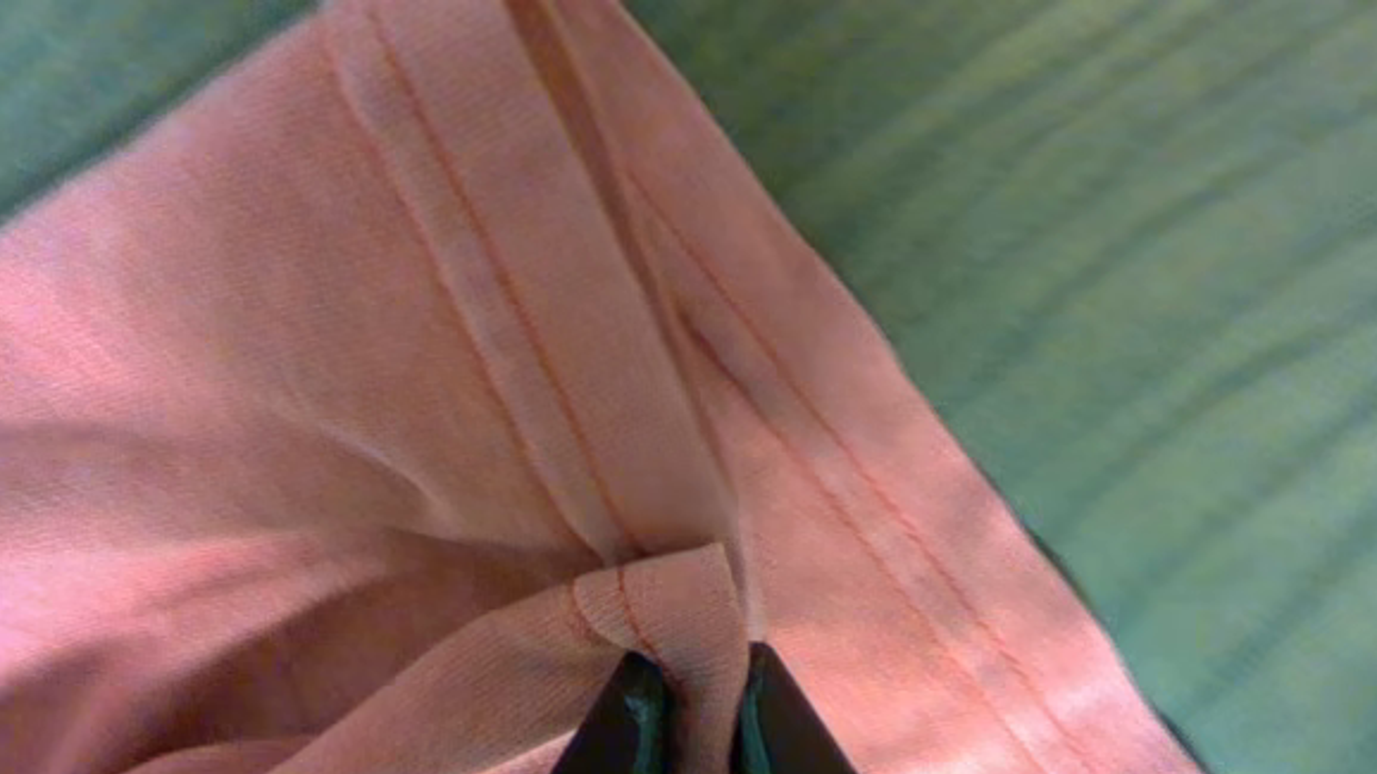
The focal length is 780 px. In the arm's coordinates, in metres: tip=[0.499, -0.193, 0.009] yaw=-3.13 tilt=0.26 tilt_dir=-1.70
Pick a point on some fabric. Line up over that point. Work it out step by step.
Fabric: at (432, 417)
Where the gripper would land: (691, 708)
Error right in the image ≈ -0.033 m
Error up in the image ≈ 0.034 m
Image right, in the arm's axes = (cos(yaw), sin(yaw)) = (cos(-3.13), sin(-3.13)) = (-1.000, -0.012)
Image up, in the arm's axes = (-sin(yaw), cos(yaw)) = (0.012, -1.000)
Move = error right × image right + error up × image up = -0.033 × (-1.000, -0.012) + 0.034 × (0.012, -1.000) = (0.033, -0.034) m
Goal = tip + move = (0.499, -0.193) + (0.033, -0.034) = (0.532, -0.227) m
Distance to move = √(0.033² + (-0.034)²) = 0.047 m
Lined up already (within 0.02 m)? 0.047 ≥ 0.02, so no
